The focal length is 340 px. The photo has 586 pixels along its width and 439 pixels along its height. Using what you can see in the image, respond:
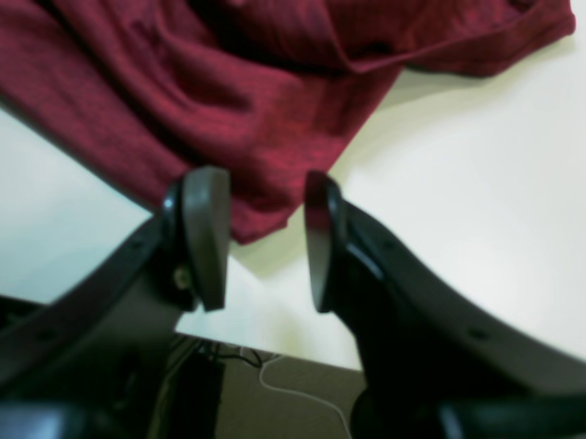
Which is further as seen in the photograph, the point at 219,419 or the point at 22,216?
the point at 219,419

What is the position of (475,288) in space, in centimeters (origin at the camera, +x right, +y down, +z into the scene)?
(8.6, 3.3, 16.7)

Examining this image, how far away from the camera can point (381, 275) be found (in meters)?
0.075

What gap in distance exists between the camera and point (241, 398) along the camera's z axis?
816 mm

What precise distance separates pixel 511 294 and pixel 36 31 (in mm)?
264

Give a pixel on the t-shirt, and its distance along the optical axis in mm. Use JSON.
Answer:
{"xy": [215, 103], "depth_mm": 152}

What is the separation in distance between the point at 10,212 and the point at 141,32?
0.110 metres

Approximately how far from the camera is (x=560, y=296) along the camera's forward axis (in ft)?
0.557

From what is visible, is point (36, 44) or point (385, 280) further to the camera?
point (36, 44)

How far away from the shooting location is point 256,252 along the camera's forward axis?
0.524ft

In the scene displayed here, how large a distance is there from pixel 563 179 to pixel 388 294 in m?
0.156

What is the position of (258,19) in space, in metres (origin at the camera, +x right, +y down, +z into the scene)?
(-0.015, -0.084, 0.138)

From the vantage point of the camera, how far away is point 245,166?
14.7 cm

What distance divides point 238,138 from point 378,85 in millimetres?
70

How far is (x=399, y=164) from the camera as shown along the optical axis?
16.8cm

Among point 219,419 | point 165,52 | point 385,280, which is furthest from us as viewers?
point 219,419

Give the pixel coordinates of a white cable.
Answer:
(295, 392)

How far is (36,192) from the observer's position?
156mm

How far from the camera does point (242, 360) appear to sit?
0.823m
